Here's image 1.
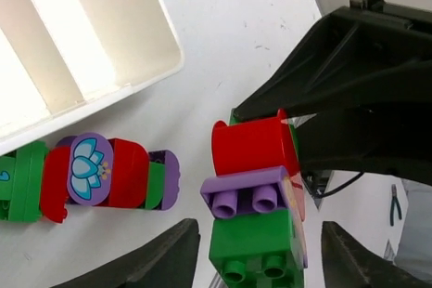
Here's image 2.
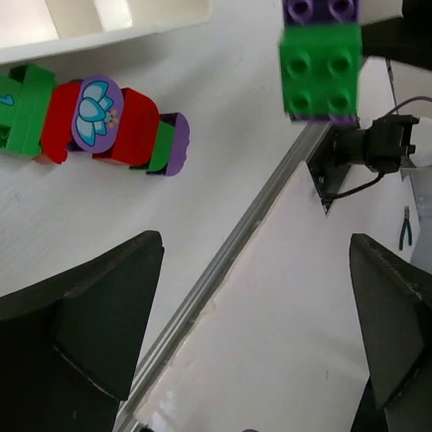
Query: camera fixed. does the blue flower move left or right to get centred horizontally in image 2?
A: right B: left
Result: A: right
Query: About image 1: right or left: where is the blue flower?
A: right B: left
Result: B: left
